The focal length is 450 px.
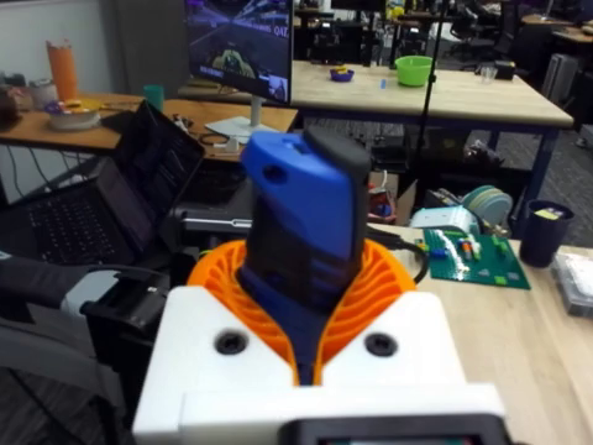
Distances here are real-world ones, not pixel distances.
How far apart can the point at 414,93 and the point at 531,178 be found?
0.663 m

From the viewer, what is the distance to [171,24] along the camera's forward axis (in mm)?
2818

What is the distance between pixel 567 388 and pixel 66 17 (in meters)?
2.891

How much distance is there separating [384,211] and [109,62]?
2565mm

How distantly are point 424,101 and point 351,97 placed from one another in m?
0.330

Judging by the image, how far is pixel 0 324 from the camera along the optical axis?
432 millimetres

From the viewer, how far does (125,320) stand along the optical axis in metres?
0.366

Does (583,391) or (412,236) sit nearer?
(583,391)

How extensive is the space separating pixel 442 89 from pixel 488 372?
1986 millimetres

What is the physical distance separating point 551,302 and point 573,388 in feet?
0.595

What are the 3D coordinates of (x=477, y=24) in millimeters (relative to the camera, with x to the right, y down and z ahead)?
(1863, -2047, 4642)

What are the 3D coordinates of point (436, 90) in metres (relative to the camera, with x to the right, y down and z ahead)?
(0.705, -0.663, 2.272)

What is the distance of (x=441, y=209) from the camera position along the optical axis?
101.5 cm

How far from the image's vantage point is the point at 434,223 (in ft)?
3.173

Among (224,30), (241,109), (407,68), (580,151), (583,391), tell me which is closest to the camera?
(583,391)

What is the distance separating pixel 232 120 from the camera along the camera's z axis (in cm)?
165.8

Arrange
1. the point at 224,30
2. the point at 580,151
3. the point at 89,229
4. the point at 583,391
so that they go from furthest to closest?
the point at 580,151, the point at 224,30, the point at 89,229, the point at 583,391

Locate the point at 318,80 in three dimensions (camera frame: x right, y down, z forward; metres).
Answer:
(0.112, -0.739, 2.348)

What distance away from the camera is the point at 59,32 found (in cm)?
249.0

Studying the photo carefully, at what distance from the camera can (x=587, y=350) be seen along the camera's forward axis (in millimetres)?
631

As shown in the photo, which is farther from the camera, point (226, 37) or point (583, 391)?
point (226, 37)

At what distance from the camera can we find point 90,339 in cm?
39.1
